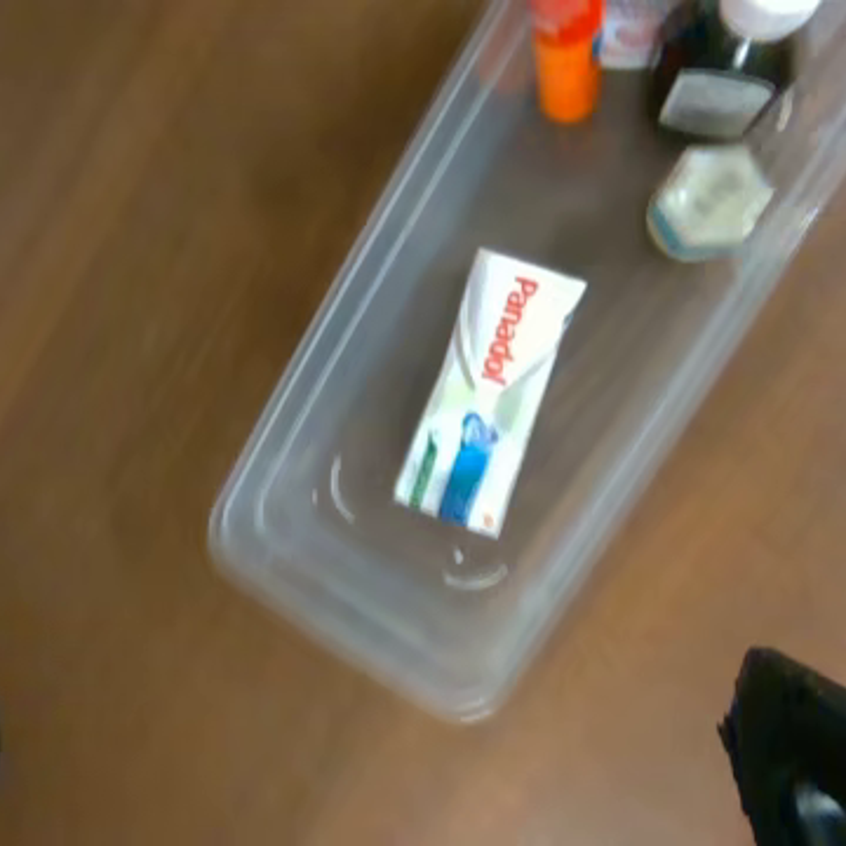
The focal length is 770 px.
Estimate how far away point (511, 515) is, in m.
0.38
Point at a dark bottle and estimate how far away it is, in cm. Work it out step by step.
Pixel: (724, 62)
Edge pixels: (654, 70), (795, 70)
Apparent size = 795 - 654 = 141 px
Real size ~ 5.2 cm
Depth = focal length * real size / apparent size = 770 * 5.2 / 141 = 28.4 cm
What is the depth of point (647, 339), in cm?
36.0
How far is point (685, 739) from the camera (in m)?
0.36
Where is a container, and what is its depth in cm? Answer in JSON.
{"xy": [431, 600], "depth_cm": 38.8}
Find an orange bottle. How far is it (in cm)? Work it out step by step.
Pixel: (572, 57)
Edge pixels: (536, 61), (595, 61)
Apparent size = 595 - 536 = 59 px
Real size ~ 2.4 cm
Depth = focal length * real size / apparent size = 770 * 2.4 / 59 = 31.3 cm
